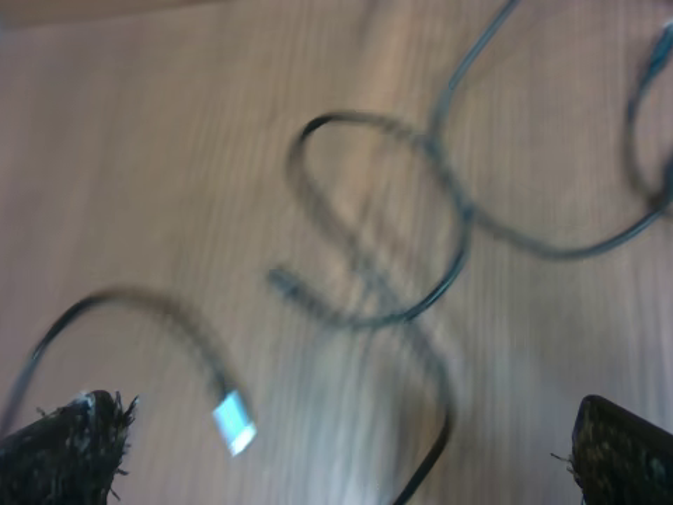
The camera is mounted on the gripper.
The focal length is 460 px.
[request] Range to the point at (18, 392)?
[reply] 32.0cm
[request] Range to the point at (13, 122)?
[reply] 40.7cm
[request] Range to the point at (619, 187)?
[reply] 24.5cm
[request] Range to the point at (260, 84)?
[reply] 34.0cm
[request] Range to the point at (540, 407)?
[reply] 22.6cm
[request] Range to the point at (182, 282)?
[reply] 30.8cm
